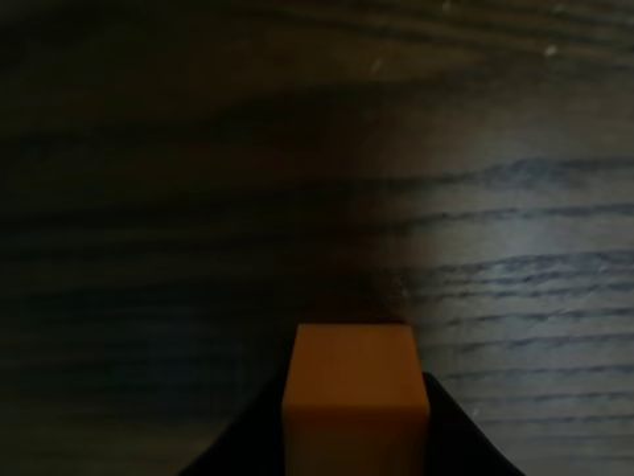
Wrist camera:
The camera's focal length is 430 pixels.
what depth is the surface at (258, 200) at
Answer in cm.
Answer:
Approximately 8.8 centimeters.
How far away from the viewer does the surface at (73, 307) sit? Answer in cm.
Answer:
Approximately 9.7 centimeters.
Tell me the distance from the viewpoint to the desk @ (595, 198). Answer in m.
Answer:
Approximately 0.086 meters.
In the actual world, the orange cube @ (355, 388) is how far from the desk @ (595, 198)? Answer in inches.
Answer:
Approximately 2.5 inches.
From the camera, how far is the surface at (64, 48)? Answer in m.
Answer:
Approximately 0.080 meters.
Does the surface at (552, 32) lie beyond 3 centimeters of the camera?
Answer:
Yes.
